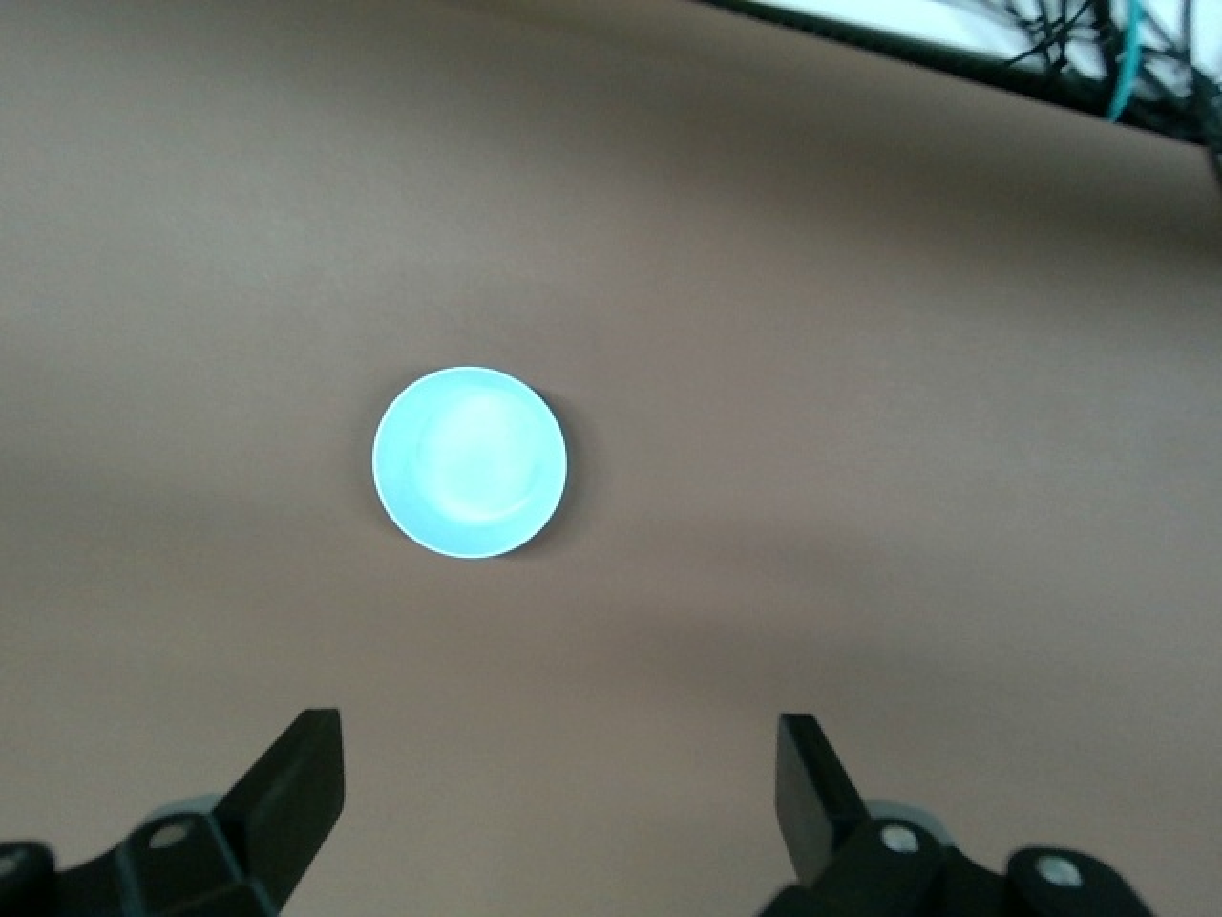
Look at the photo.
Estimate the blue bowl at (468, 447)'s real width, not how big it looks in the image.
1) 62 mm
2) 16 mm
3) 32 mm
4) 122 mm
4
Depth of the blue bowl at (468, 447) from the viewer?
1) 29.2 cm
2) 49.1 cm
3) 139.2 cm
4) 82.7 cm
2
